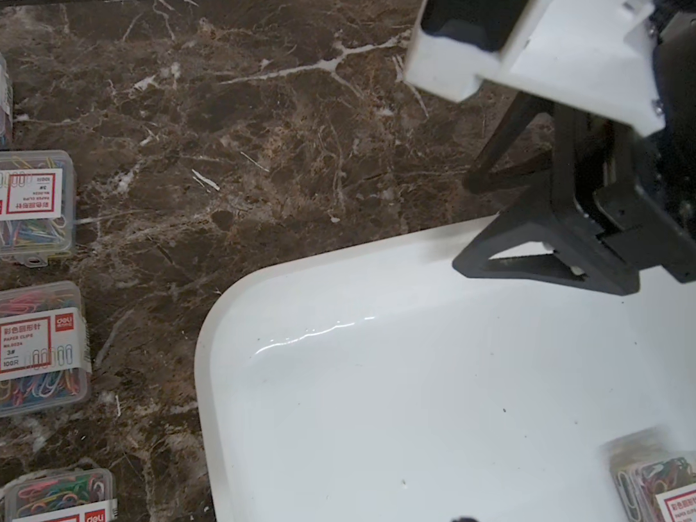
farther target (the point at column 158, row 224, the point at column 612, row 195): the point at column 158, row 224
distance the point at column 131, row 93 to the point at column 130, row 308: 0.17 metres
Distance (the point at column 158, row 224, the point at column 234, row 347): 0.11 metres
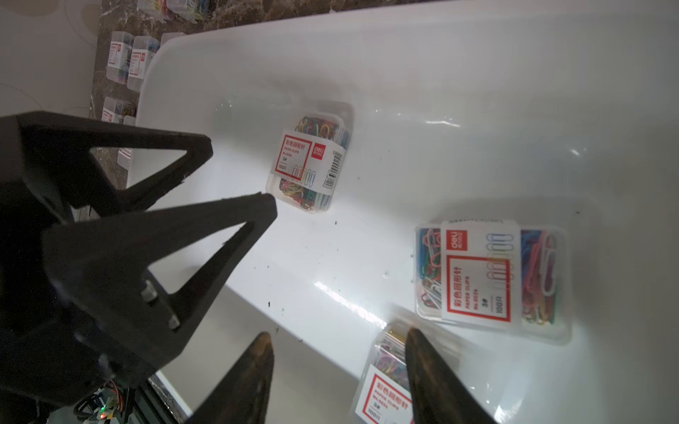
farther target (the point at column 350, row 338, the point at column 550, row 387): the point at column 350, row 338
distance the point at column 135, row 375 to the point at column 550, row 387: 0.20 metres
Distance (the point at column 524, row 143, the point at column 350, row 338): 0.16 metres
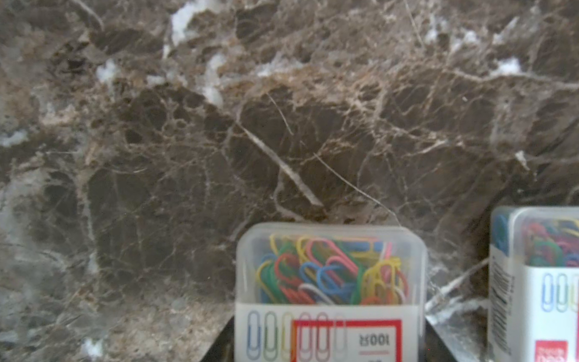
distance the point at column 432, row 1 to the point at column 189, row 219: 0.12 metres
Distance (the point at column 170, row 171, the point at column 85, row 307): 0.06 metres
